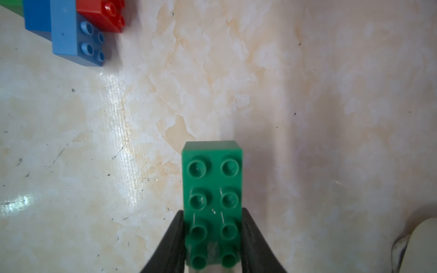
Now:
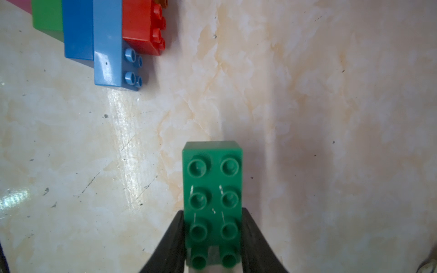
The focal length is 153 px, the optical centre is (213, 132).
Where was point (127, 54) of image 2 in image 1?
[82, 26]
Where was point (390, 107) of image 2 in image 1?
[350, 78]
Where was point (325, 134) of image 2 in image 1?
[286, 106]
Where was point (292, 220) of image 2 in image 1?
[258, 191]
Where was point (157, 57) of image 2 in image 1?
[118, 35]
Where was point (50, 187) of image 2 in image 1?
[23, 157]
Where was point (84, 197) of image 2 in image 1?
[55, 167]
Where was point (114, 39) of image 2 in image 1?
[68, 11]
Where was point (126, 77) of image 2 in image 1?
[82, 47]
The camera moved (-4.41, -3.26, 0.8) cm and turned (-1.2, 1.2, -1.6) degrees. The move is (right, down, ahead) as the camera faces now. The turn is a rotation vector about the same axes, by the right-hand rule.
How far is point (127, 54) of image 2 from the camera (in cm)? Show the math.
Same point in image 1: (82, 26)
Lens distortion: small, but non-square pixels can throw off triangulation
Estimated depth ≈ 11.4 cm
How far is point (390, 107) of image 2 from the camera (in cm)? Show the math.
Same point in image 1: (350, 78)
Lens distortion: small
Corrected for the turn = (350, 78) rotated by (1.2, -1.2, 1.6) degrees = (347, 79)
Parallax in x = 347 − 390 = -43 px
Pixels from centre = 347 − 213 = 134 px
Depth = (focal length × move right − pixels from centre × move ahead) ÷ parallax = (153 × (-4.41) − 134 × 0.8) ÷ (-43) = (-674.73 − 107.2) ÷ (-43) = -781.93 ÷ (-43) = 18.2 cm
